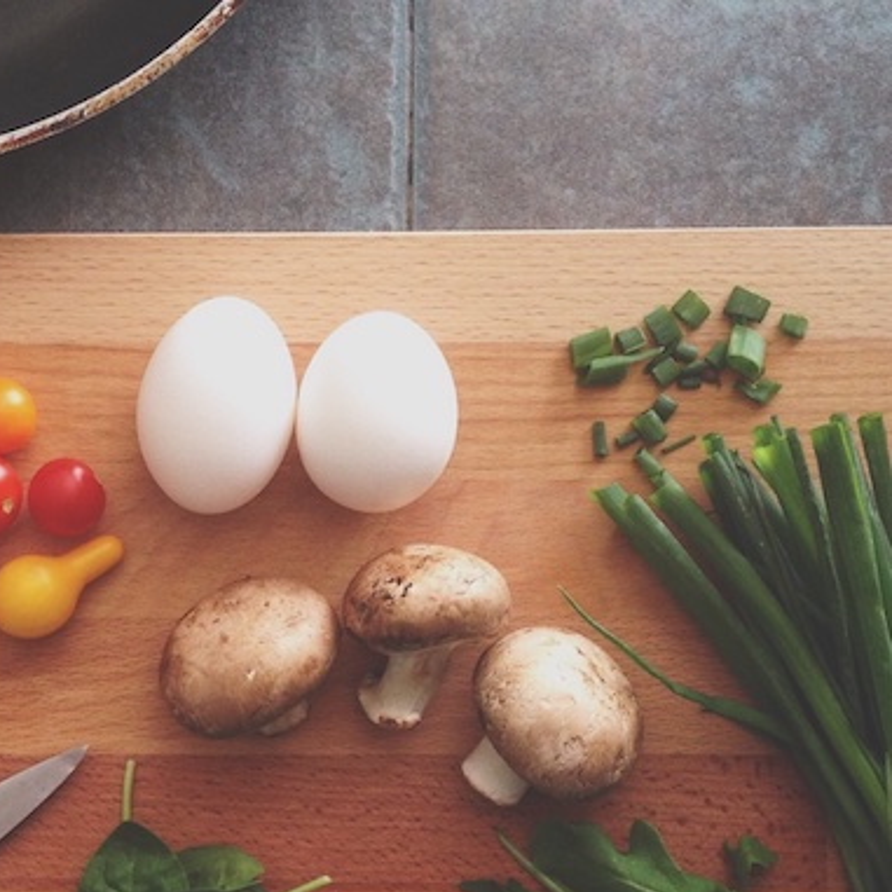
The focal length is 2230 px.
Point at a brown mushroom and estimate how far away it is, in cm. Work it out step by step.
Position in the image: (551, 717)
Edges: (541, 792), (563, 630)
Span in the image = sqrt((563 - 541)^2 + (792 - 630)^2) = 163 px
Real span: about 4.2 cm
Depth = focal length * real span / span in the image = 2230 * 4.2 / 163 = 57.5 cm
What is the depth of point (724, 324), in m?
0.612
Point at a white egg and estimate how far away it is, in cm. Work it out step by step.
Position in the image: (216, 406)
Edges: (200, 513), (235, 296)
Span in the image = sqrt((235 - 200)^2 + (513 - 296)^2) = 220 px
Real span: about 5.7 cm
Depth = focal length * real span / span in the image = 2230 * 5.7 / 220 = 57.8 cm
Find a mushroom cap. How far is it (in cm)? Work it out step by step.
Position in the image: (249, 656)
Edges: (172, 708), (331, 605)
Span in the image = sqrt((331 - 172)^2 + (708 - 605)^2) = 189 px
Real span: about 5.0 cm
Depth = focal length * real span / span in the image = 2230 * 5.0 / 189 = 59.0 cm
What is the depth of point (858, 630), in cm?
59.1
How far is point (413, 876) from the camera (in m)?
0.612
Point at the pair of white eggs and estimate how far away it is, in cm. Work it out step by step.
Position in the image: (263, 403)
Edges: (136, 406), (457, 413)
Span in the image = sqrt((457 - 136)^2 + (413 - 406)^2) = 321 px
Real span: about 8.3 cm
Depth = focal length * real span / span in the image = 2230 * 8.3 / 321 = 57.7 cm
